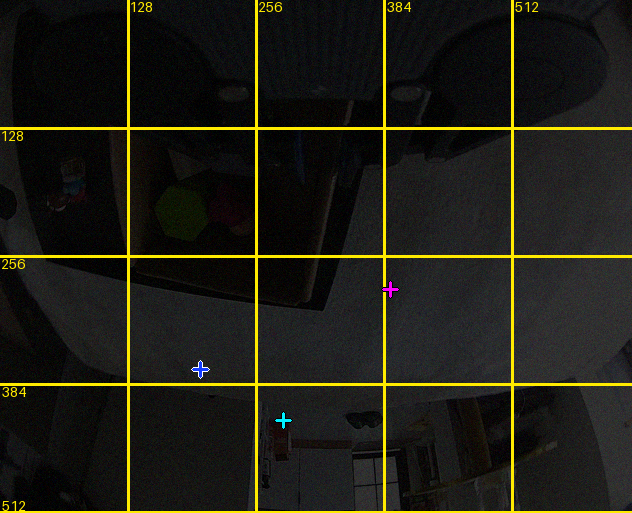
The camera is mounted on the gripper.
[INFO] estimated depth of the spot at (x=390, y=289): 0.364 m
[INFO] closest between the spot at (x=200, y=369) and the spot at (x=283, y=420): the spot at (x=200, y=369)
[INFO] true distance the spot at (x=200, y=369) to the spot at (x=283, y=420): 1.685 m
